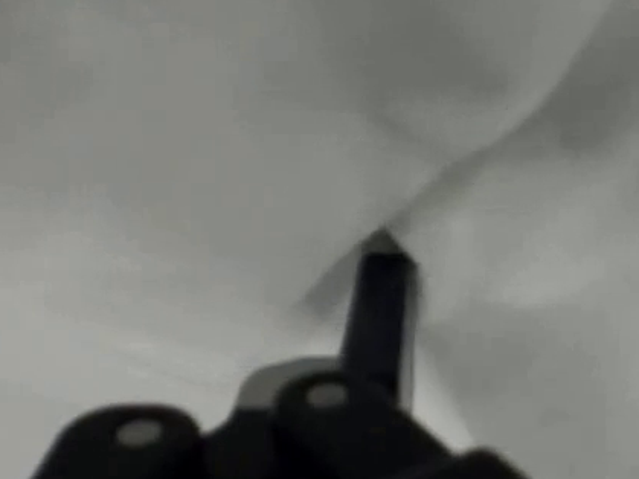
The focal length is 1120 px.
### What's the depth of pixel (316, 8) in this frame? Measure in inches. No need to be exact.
6 inches

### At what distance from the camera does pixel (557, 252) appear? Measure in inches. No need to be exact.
6 inches

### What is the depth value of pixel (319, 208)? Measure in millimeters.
155 millimeters

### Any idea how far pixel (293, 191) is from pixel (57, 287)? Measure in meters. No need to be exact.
0.04 meters

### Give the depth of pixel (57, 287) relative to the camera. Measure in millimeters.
172 millimeters

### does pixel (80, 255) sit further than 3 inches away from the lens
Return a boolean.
true

